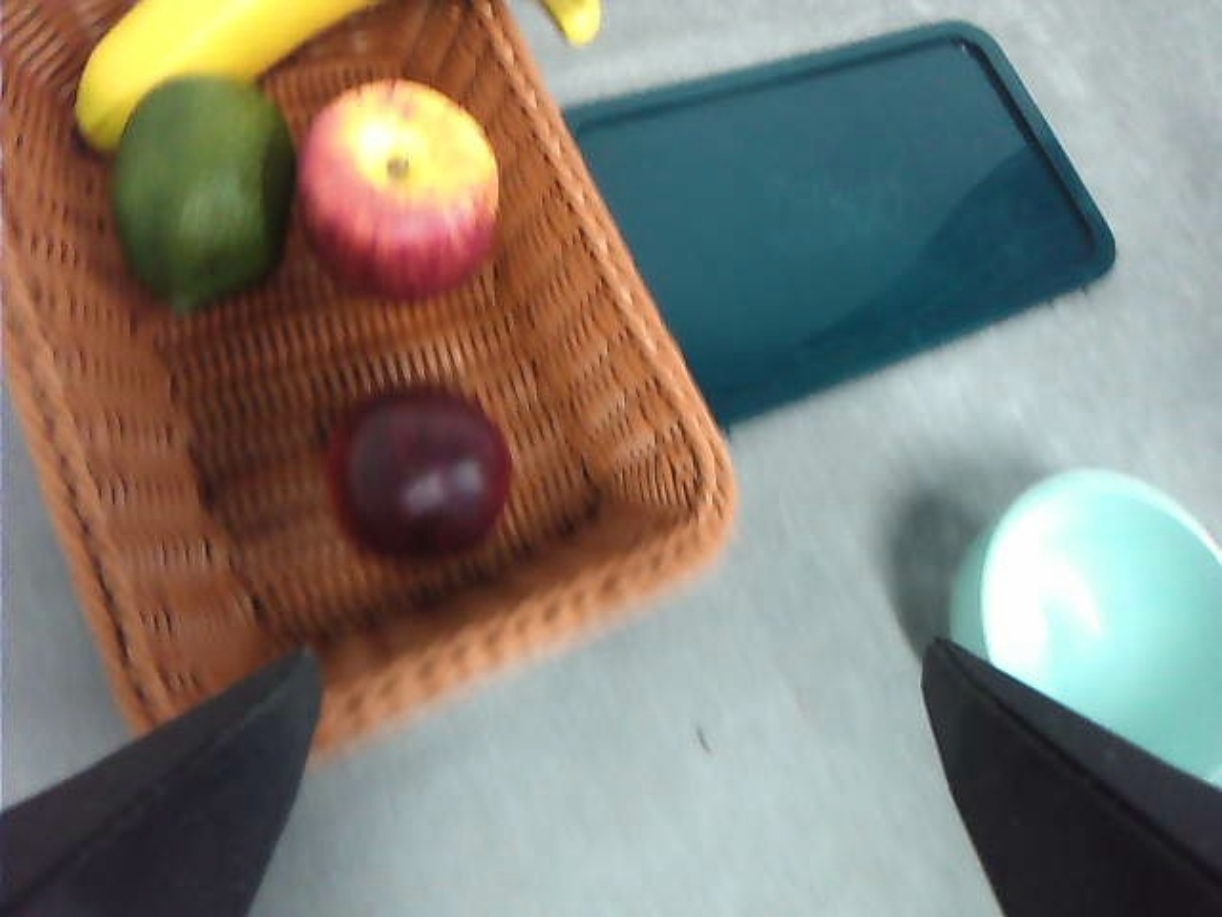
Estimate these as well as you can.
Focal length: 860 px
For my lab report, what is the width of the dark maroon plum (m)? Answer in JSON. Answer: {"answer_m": 0.055}
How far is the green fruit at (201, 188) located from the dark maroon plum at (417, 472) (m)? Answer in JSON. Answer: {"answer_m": 0.121}
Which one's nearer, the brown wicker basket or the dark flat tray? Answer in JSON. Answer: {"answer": "brown wicker basket"}
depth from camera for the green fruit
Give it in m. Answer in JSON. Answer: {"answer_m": 0.286}
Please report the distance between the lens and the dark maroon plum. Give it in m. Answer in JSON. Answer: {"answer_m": 0.268}
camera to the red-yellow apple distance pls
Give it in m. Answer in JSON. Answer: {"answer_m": 0.287}
